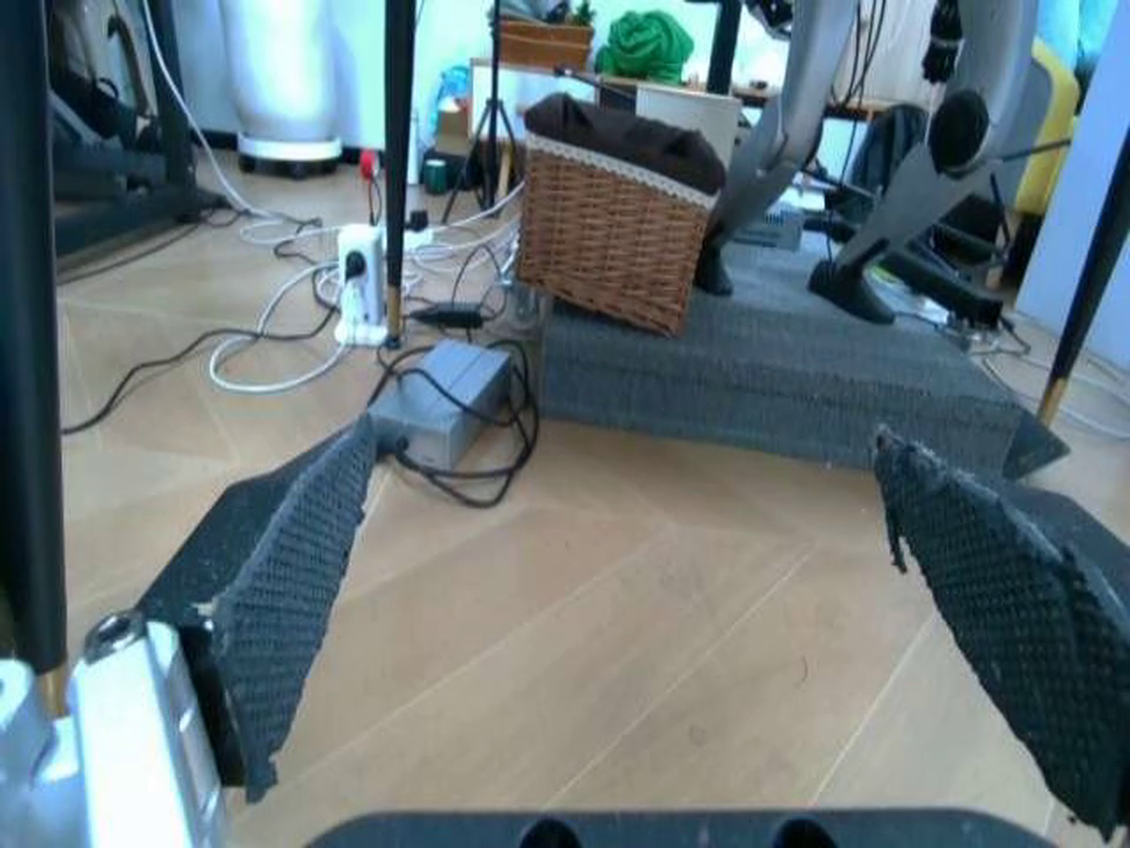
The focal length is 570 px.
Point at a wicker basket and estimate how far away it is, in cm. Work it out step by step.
Location: (610, 228)
Edge pixels: (523, 212), (696, 262)
Apparent size = √((696 - 523)² + (262 - 212)²) = 180 px
Actual size ≈ 28.2 cm
Depth = focal length · actual size / apparent size = 570 · 28.2 / 180 = 89.3 cm
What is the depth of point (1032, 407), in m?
1.189
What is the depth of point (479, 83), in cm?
212.7
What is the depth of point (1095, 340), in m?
1.512
